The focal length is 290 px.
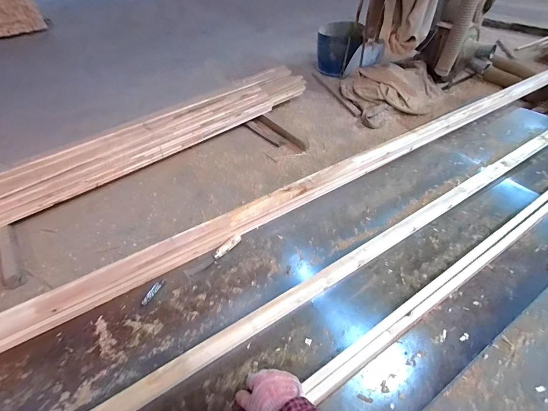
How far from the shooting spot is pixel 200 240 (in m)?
0.816

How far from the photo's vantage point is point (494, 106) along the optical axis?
1387 mm

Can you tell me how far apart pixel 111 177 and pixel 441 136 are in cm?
219.4

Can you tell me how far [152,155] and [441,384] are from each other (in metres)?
2.289

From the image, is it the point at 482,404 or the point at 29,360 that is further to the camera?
the point at 482,404

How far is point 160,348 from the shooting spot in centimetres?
67.8

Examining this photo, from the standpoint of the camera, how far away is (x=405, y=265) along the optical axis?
809mm

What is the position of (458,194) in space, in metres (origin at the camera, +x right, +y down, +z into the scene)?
(0.610, -0.035, 0.974)

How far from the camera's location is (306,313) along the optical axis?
0.717 metres

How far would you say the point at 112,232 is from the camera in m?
1.914

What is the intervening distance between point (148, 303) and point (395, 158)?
98.1 cm

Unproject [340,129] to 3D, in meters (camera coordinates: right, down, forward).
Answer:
(0.618, -0.707, 2.741)

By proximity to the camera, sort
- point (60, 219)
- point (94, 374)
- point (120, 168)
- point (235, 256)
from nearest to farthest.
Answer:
point (94, 374) < point (235, 256) < point (60, 219) < point (120, 168)

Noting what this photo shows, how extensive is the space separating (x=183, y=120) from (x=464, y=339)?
246.0 cm

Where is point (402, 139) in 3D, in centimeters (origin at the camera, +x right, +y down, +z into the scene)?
(48.9, -25.2, 111.8)

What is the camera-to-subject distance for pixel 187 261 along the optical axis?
0.832 meters

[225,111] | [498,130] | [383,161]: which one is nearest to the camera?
[383,161]

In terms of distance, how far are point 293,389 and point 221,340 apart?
0.204m

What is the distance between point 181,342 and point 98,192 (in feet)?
6.275

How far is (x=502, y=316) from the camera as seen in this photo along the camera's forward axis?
27.08 inches

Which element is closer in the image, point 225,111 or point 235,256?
point 235,256

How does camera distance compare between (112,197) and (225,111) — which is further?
(225,111)

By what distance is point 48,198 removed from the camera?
2.002 m
